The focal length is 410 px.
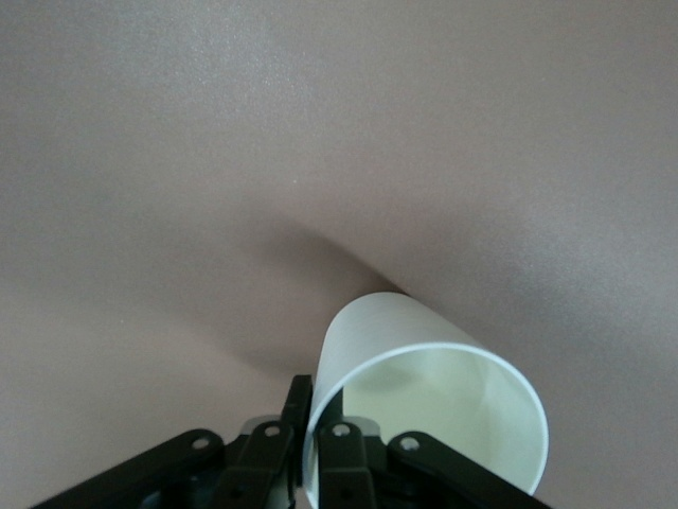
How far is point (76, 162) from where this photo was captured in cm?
18.5

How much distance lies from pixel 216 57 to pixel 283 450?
15.6 cm

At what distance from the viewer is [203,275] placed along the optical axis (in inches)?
7.79

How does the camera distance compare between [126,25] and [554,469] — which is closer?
[126,25]

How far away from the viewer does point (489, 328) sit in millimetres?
206

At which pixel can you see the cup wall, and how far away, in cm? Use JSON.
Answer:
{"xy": [413, 392], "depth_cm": 20.2}

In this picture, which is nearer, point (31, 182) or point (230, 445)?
point (230, 445)

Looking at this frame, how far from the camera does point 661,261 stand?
0.20 meters

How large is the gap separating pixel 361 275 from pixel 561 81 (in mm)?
123

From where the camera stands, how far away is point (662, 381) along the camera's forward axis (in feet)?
0.70

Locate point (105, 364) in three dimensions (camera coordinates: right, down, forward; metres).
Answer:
(-0.122, 0.054, 0.209)

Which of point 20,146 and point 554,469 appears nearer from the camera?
point 20,146

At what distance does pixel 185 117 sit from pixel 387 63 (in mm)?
91

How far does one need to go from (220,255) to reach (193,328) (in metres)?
0.04

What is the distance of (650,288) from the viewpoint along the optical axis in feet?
0.66

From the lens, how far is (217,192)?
0.618ft

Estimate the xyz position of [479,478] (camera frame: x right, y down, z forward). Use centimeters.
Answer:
(3.3, 5.3, 9.8)

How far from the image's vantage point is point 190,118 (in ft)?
0.59
